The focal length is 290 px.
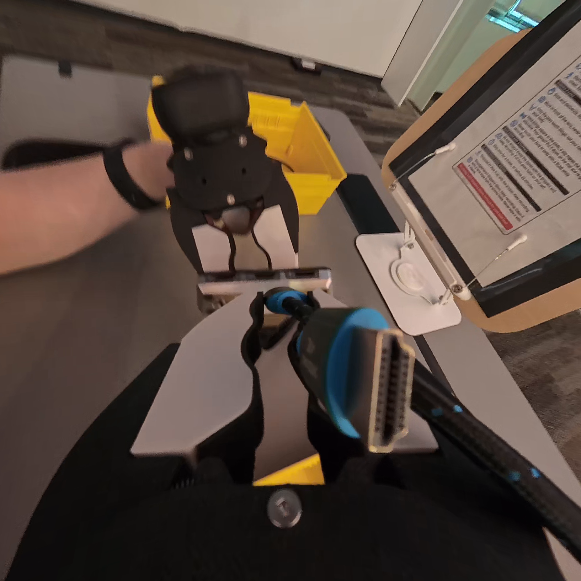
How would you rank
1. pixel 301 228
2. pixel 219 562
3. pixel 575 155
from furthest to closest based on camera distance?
pixel 301 228 > pixel 575 155 > pixel 219 562

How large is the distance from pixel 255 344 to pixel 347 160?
738mm

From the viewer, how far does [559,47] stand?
0.346m

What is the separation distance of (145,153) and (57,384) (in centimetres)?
26.1

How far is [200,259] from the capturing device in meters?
0.227

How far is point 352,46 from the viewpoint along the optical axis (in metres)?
2.868

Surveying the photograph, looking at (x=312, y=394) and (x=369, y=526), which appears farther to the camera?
(x=312, y=394)

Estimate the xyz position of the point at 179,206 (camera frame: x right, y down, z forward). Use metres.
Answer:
(-0.085, -0.063, 0.222)

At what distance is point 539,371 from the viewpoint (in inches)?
64.69

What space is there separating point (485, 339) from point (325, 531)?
0.642 metres

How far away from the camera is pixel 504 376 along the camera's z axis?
52.4 centimetres

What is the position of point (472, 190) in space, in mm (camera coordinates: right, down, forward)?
(246, -134, 400)

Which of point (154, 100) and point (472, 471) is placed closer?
point (472, 471)

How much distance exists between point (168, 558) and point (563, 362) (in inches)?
96.52

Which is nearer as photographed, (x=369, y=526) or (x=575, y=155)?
(x=369, y=526)

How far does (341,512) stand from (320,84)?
332.7 centimetres

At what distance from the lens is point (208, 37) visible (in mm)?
2466

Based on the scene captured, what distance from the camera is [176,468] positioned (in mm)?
58

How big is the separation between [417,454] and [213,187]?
0.212 meters

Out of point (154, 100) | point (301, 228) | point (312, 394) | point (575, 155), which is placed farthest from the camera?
point (301, 228)

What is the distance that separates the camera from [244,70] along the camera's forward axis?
2.388 metres

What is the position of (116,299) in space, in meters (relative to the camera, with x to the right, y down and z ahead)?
(-0.228, 0.014, 0.373)

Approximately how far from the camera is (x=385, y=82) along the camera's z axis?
3214 mm
